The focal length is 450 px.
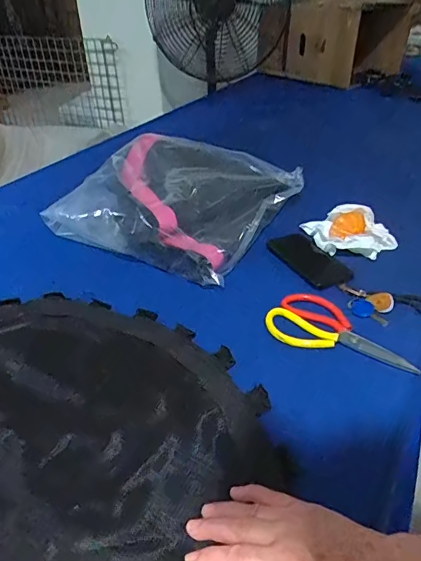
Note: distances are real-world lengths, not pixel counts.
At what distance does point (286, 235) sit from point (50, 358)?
0.47m

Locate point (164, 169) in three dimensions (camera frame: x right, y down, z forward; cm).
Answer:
(-9.2, -22.5, 90.3)

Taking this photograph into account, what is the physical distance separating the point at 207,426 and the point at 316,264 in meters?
0.42

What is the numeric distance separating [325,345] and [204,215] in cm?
32.4

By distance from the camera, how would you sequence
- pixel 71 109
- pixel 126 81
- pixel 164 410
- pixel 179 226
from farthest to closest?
pixel 71 109
pixel 126 81
pixel 179 226
pixel 164 410

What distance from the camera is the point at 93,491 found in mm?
462

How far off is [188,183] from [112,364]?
0.39 meters

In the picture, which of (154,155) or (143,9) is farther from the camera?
(143,9)

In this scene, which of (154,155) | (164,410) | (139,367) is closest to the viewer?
(164,410)

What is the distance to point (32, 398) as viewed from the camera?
567mm

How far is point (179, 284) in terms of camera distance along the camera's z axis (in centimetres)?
75.7

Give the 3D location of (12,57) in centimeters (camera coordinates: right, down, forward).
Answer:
(-94.9, -106.8, 213.8)

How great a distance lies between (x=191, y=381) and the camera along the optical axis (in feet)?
1.87

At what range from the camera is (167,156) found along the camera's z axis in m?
0.94

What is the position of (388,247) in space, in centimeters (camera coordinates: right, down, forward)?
(32.2, -6.0, 80.9)

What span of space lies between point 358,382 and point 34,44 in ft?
7.08

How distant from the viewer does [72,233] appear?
84.3cm

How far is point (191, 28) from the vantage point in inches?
64.40

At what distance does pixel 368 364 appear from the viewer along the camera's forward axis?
1.948ft

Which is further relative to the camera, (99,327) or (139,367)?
(99,327)

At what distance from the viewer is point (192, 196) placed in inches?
32.34

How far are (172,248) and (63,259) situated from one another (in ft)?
0.80
